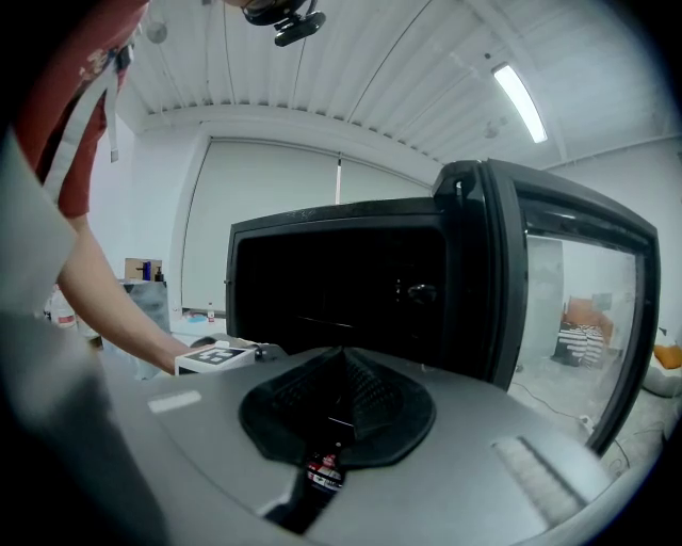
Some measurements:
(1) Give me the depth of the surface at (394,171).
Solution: The camera is 2.218 meters from the surface at (394,171).
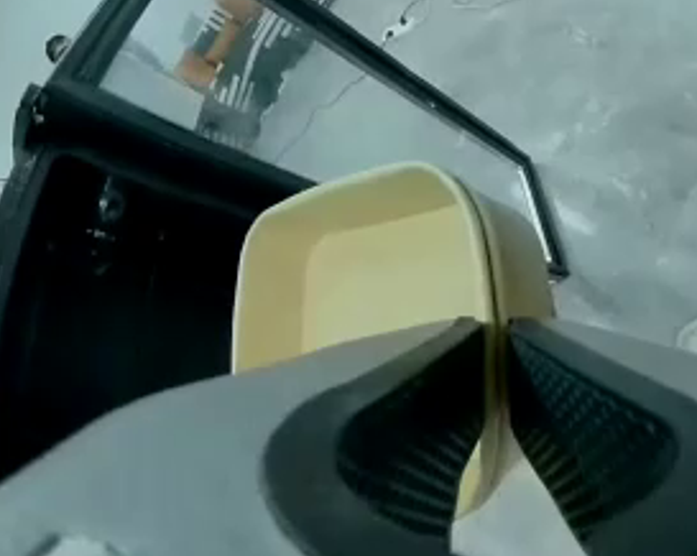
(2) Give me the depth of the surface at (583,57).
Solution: The camera is 0.884 meters from the surface at (583,57).
